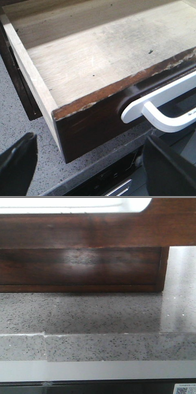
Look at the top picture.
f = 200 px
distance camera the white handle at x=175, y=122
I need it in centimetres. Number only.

16.5

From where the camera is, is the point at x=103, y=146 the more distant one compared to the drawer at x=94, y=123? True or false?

True.

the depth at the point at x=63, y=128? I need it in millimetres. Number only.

145

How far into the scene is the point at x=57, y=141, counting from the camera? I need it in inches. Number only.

6.6

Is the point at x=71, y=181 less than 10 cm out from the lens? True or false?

False.

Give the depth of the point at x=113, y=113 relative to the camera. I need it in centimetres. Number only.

16.7

